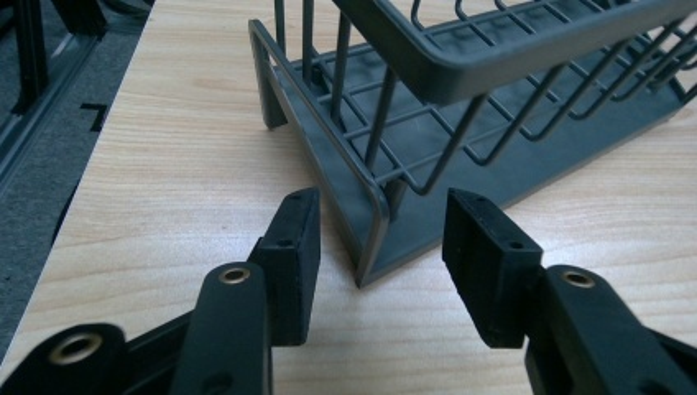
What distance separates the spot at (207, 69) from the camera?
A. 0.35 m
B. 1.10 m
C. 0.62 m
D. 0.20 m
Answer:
D.
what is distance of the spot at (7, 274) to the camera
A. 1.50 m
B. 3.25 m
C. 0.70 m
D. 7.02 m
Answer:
C.
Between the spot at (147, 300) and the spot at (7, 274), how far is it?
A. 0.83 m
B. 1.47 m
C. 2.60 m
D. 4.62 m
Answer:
A.
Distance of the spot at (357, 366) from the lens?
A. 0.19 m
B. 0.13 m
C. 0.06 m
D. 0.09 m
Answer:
B.
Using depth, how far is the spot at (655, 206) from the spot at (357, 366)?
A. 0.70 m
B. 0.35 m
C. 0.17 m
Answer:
C.
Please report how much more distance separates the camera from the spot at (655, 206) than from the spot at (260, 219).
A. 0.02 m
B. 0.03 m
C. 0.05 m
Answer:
B.
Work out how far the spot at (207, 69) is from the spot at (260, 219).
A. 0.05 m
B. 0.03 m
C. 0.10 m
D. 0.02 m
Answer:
C.
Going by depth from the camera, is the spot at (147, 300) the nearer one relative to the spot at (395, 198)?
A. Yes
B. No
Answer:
B.
